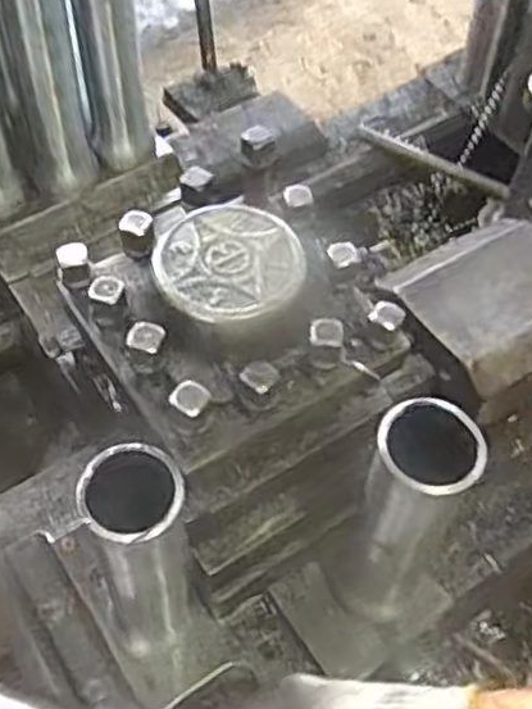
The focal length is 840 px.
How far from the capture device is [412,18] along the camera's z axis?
2.317m

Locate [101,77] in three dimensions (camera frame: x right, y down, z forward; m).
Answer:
(-0.130, -0.219, 0.649)

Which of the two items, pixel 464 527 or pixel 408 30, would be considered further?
pixel 408 30

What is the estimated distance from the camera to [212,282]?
1.450 feet

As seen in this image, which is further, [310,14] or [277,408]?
[310,14]

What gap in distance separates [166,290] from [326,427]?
0.476 feet

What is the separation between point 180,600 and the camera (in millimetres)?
551

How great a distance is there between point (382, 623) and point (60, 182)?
41.8cm

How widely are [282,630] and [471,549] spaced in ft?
0.476

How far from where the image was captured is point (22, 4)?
1.830ft

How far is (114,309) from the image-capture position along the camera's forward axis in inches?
17.52

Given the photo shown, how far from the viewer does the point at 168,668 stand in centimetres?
54.0

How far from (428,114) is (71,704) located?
2.200ft

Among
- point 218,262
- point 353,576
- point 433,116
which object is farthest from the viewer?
point 433,116

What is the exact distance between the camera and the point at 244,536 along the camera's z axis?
1.725 feet

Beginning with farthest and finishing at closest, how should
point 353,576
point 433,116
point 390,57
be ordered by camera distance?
point 390,57, point 433,116, point 353,576

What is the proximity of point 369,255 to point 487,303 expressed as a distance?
21.0cm

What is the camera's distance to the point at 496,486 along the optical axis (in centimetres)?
62.4

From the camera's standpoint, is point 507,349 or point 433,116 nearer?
point 507,349

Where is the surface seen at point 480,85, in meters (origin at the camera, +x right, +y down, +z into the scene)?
(0.223, -0.281, 0.876)

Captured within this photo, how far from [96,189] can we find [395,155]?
1.046ft

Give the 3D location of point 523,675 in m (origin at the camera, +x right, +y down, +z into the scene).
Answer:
(0.414, 0.516, 1.393)

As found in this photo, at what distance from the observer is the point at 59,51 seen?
1.972ft
